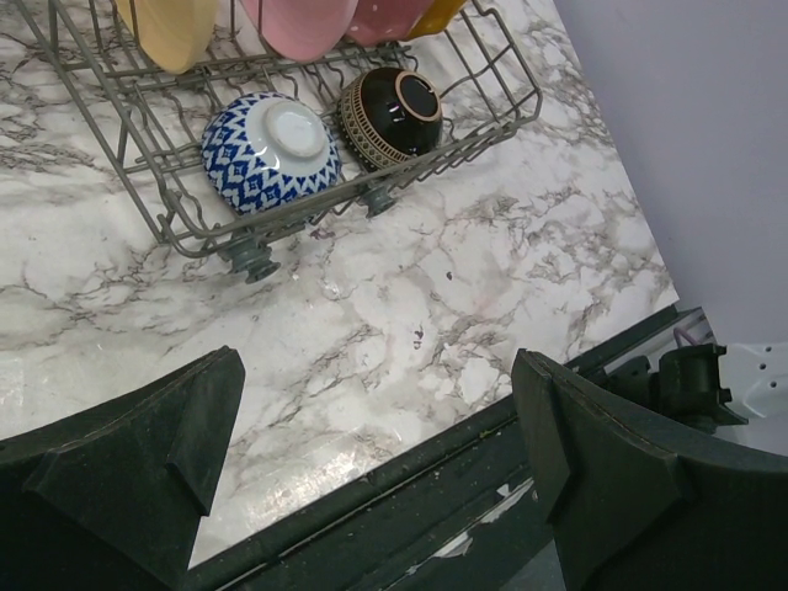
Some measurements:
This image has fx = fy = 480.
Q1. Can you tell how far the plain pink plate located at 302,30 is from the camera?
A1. That's 16.7 in.

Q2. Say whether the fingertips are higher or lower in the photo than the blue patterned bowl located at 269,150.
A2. The fingertips are lower in the photo.

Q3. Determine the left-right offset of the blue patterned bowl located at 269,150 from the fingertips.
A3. Maybe 3.6 in to the left.

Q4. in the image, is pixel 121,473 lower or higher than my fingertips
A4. Pixel 121,473 is lower in the image.

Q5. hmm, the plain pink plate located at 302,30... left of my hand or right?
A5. Left, I think.

